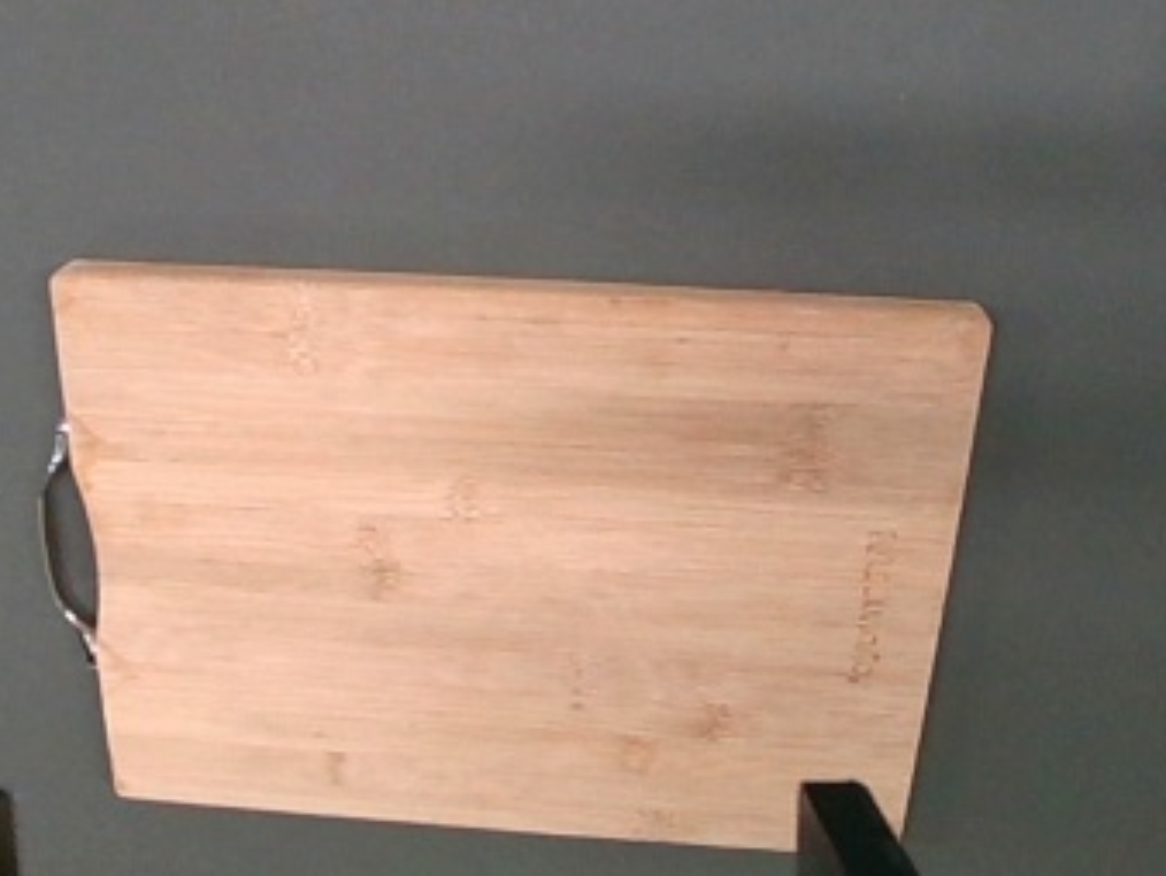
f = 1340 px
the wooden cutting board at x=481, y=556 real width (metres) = 0.322
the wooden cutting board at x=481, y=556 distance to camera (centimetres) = 50.4
